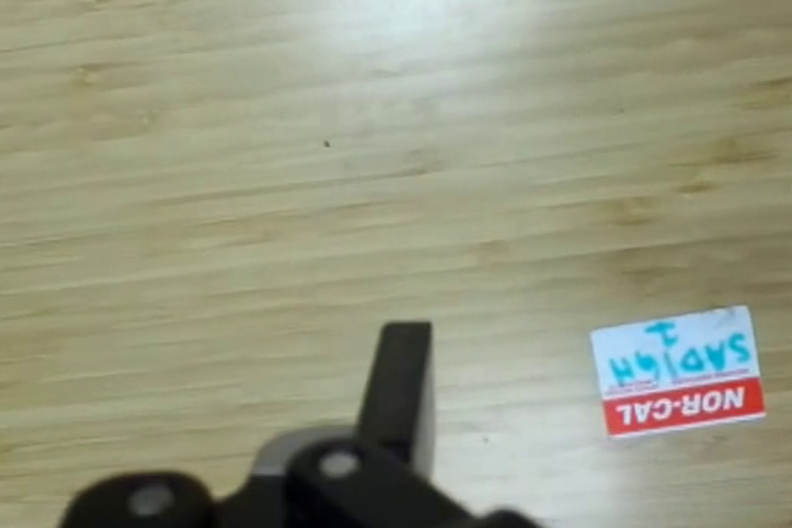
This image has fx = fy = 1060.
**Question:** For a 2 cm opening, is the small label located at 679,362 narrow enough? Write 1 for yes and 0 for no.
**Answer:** 0

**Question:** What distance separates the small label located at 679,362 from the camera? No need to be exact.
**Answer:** Approx. 34 cm.

